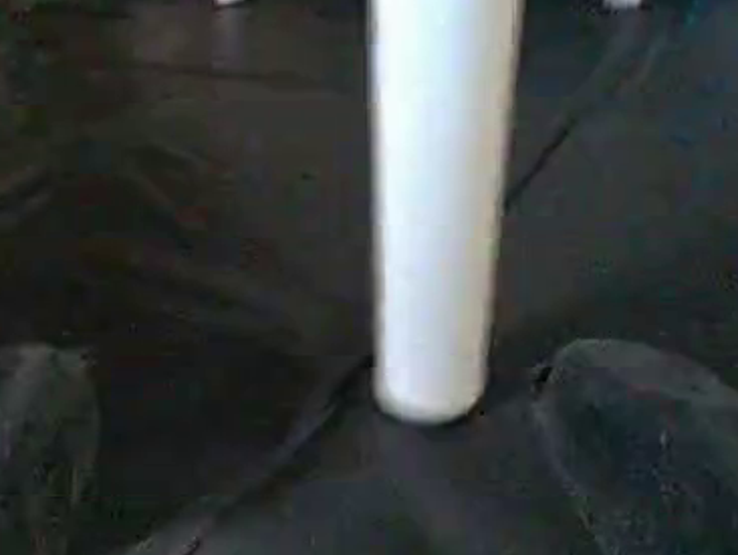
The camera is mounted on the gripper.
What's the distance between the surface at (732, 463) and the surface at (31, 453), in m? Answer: About 0.066 m, straight-line.
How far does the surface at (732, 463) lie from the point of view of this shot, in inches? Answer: Approximately 3.0 in.
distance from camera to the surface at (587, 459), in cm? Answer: 9.3 cm or so.
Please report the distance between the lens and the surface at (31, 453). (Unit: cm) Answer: Looks like 7.2 cm.
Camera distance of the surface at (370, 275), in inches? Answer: Around 11.0 in.
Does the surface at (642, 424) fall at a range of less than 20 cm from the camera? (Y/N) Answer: Y
